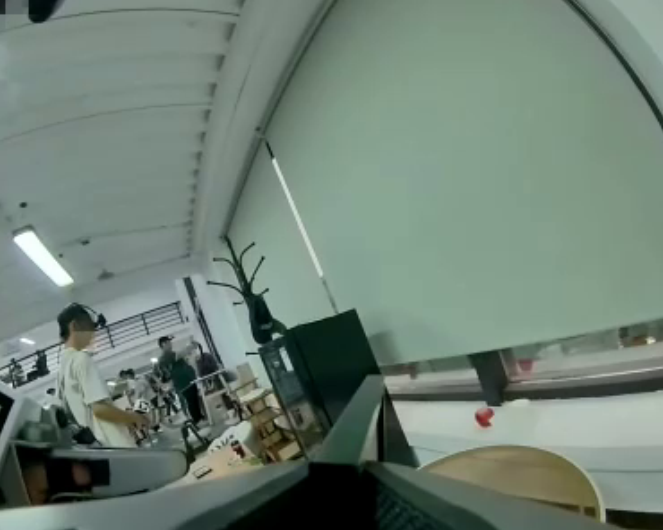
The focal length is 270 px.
Can you tell me whether pixel x=235, y=128 or pixel x=156, y=385 is closer to the camera? -> pixel x=235, y=128
The table at x=515, y=478 from pixel x=167, y=239, distance? -> approx. 4.17 metres
Where along the depth axis is the table at x=515, y=478, counting from the camera? -> approx. 0.56 metres
Which of these is closer to the viewer: pixel x=167, y=239 or pixel x=533, y=487? -> pixel x=533, y=487
From the camera's viewpoint, is pixel x=484, y=393 closer in than pixel x=235, y=323? Answer yes or no. -> yes
In this picture, how far from the camera is pixel x=346, y=364? -> approx. 1.14 metres
Give an estimate of the distance between pixel x=156, y=385 and pixel x=484, y=393. -> approx. 5.90 metres
Please give distance of pixel x=235, y=323 from pixel x=533, y=487. -> approx. 3.47 metres
